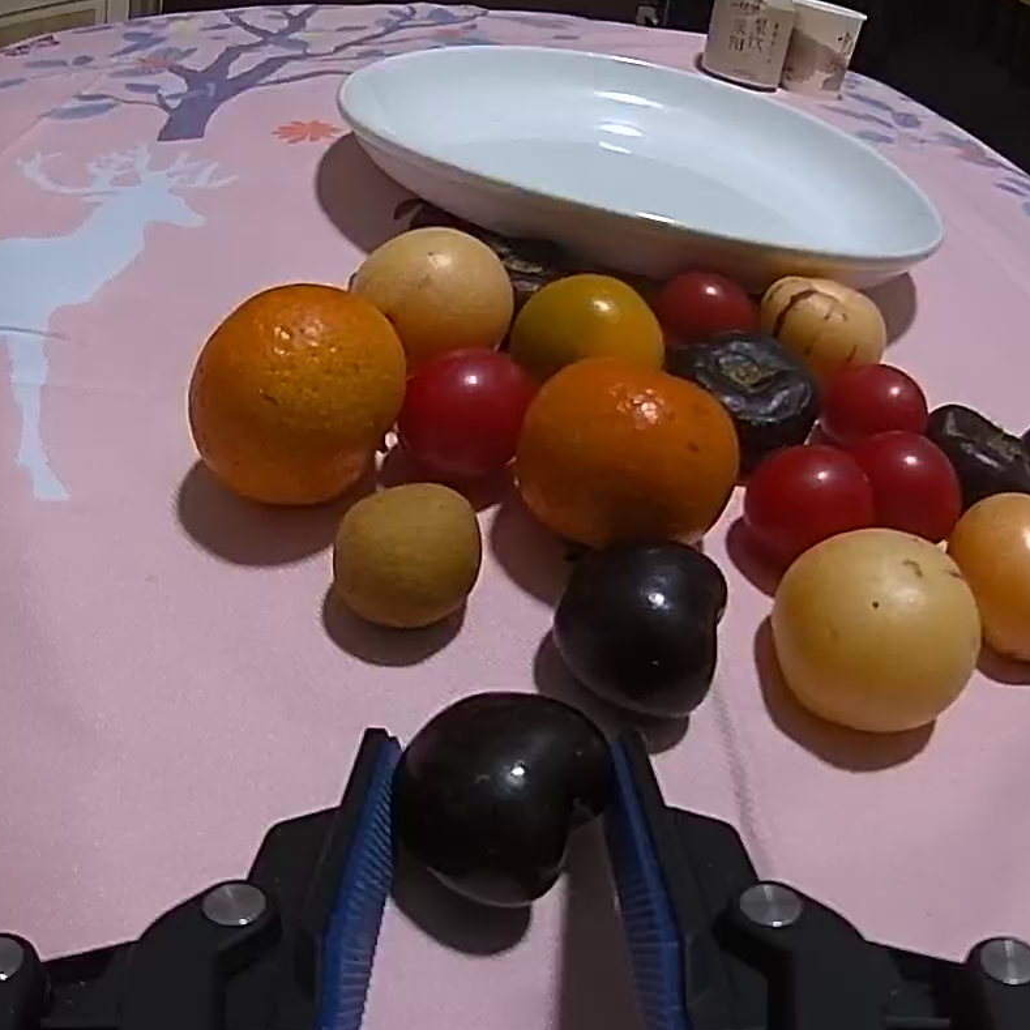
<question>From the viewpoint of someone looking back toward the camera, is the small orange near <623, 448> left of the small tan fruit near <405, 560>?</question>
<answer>yes</answer>
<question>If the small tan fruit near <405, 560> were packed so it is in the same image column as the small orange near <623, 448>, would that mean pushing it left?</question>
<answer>no</answer>
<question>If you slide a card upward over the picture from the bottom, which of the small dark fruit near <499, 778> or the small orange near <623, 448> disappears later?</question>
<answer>the small orange</answer>
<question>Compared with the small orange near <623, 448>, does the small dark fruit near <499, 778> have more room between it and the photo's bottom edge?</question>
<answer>no</answer>
